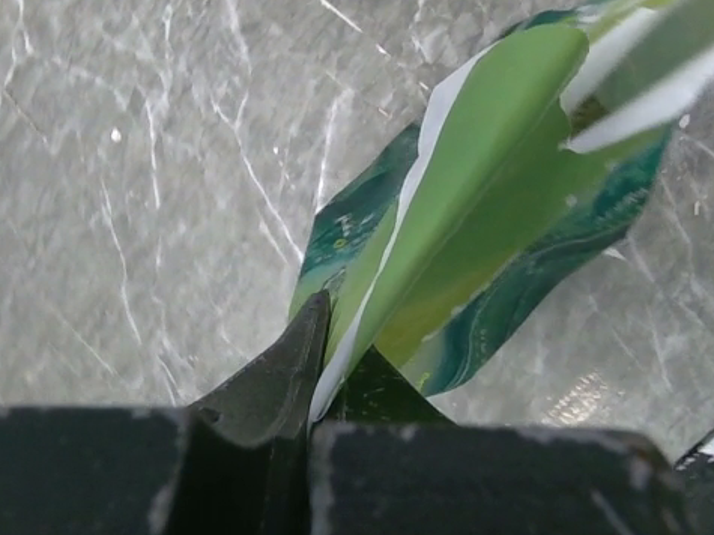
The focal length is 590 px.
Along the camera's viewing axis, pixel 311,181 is 16.1 in out.
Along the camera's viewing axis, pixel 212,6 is 16.8 in out.
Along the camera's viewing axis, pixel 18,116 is 18.7 in out.
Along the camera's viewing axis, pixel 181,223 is 17.2 in out.
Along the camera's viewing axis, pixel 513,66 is 4.0 in out.
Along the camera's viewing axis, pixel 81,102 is 18.0 in out.
